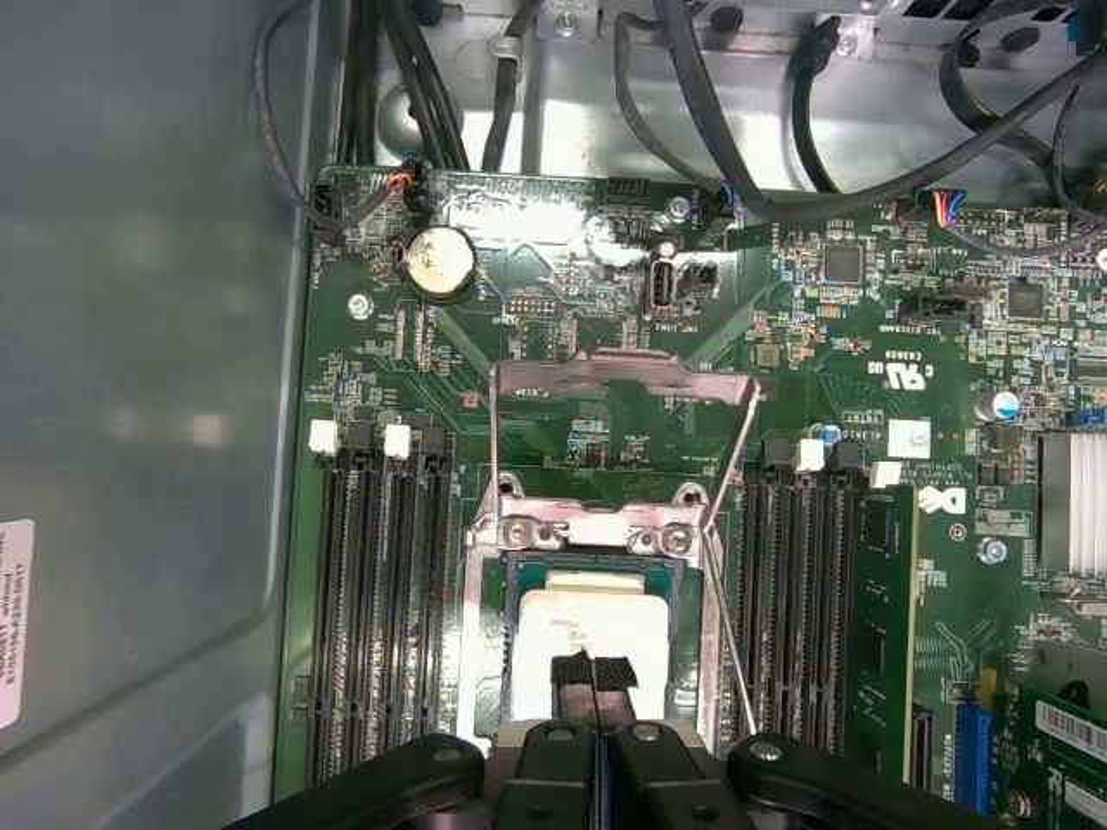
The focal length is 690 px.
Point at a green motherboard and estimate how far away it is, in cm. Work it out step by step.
Position in the image: (886, 338)
Opposite edges: (296, 482), (1038, 498)
Apparent size = sqrt((1038 - 296)^2 + (498 - 482)^2) = 742 px
Actual size ≈ 22.7 cm
Depth = focal length * actual size / apparent size = 690 * 22.7 / 742 = 21.1 cm
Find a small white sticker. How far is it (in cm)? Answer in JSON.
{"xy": [18, 535], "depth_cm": 10.1}
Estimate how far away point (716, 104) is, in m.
0.161
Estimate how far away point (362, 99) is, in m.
0.226
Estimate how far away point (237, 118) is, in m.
0.162
